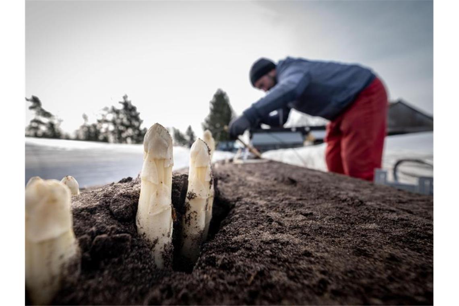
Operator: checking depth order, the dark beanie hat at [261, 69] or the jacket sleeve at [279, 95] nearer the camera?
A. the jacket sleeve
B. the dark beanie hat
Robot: A. the jacket sleeve
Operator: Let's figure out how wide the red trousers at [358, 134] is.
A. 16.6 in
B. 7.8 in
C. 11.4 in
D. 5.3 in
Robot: A. 16.6 in
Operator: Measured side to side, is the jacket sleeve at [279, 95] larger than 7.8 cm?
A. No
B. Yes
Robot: B. Yes
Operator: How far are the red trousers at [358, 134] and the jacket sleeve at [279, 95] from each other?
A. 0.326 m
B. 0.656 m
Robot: B. 0.656 m
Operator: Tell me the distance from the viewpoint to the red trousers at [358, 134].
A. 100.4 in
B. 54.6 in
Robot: B. 54.6 in
